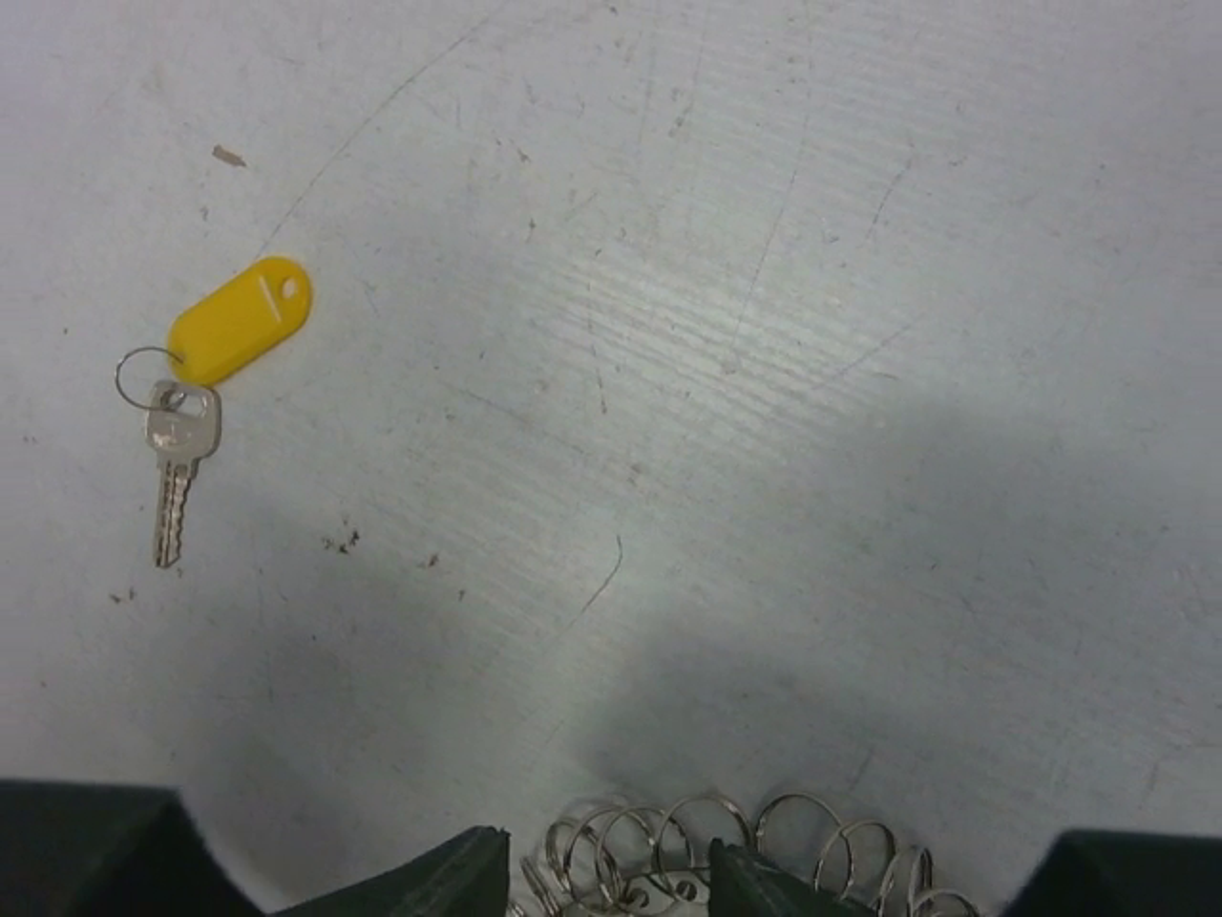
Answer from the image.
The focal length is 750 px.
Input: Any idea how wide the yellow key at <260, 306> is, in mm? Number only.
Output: 20
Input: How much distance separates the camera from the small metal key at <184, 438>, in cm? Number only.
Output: 19.7
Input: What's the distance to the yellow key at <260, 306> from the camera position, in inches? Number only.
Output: 7.4
